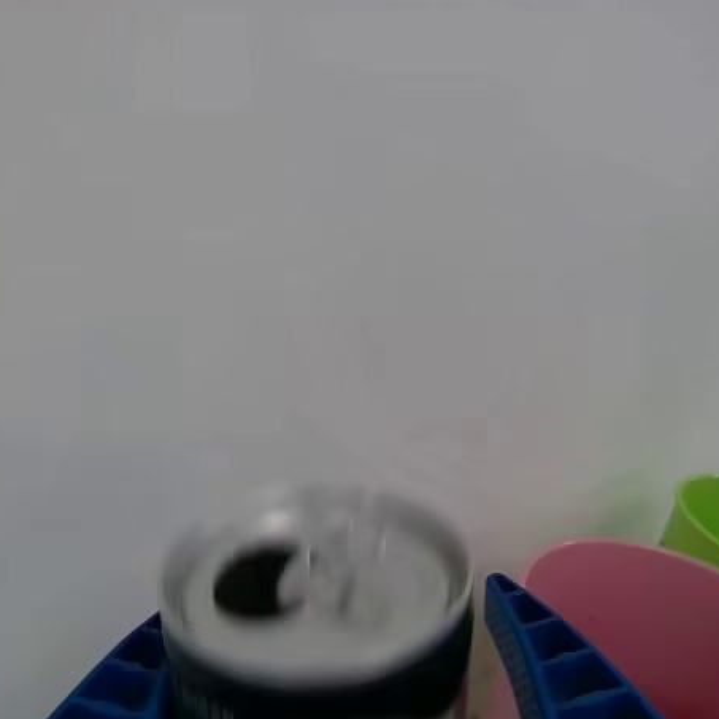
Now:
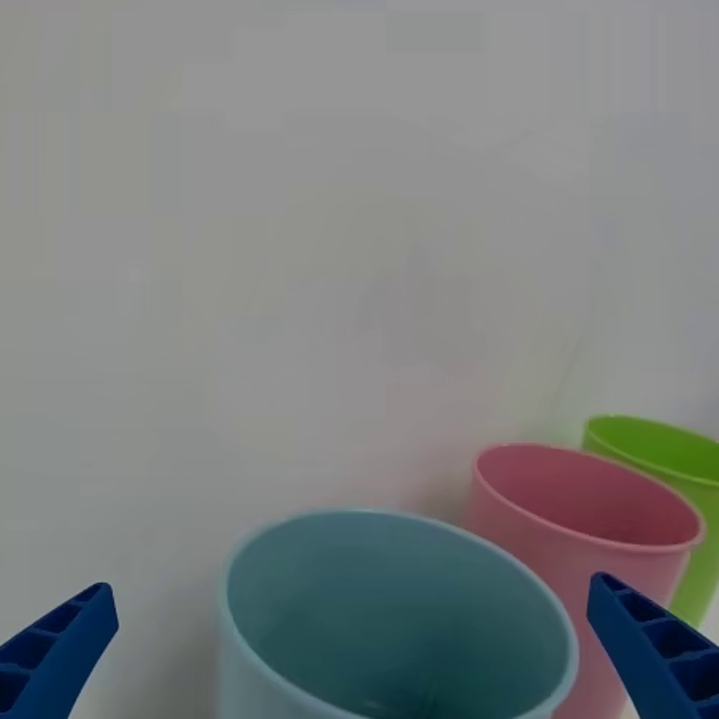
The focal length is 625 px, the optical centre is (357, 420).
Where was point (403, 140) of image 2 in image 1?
[425, 106]
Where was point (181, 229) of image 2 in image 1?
[7, 270]
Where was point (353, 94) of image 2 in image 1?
[333, 24]
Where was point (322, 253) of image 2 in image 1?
[284, 294]
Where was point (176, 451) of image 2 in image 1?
[39, 615]
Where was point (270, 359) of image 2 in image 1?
[197, 464]
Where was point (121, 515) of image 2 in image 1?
out of view
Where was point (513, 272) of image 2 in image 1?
[592, 303]
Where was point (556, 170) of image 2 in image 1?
[666, 151]
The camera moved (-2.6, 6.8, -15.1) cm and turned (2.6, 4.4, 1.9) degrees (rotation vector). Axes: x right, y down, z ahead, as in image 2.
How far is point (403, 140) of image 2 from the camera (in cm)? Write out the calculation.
Same point in image 1: (425, 106)
Lens distortion: small
Corrected for the turn = (425, 106) rotated by (-2.6, -4.4, -1.9) degrees = (366, 141)
Disparity in x = 366 - 403 = -37 px
Pixels from centre = 366 - 357 = 9 px
Depth = (focal length * move right - pixels from centre * move ahead) / disparity = (625 * (-2.6) - 9 * (-15.1)) / (-37) = (-1625 - (-135.9)) / (-37) = -1489.1 / (-37) = 40.2 cm
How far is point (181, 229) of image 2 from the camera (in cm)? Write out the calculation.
Same point in image 1: (7, 270)
Lens distortion: small
Corrected for the turn = (7, 270) rotated by (-2.6, -4.4, -1.9) degrees = (-60, 306)
Disparity in x = -60 - 181 = -241 px
Pixels from centre = -60 - 357 = -417 px
Depth = (focal length * move right - pixels from centre * move ahead) / disparity = (625 * (-2.6) - (-417) * (-15.1)) / (-241) = (-1625 - 6296.7) / (-241) = -7921.7 / (-241) = 32.9 cm
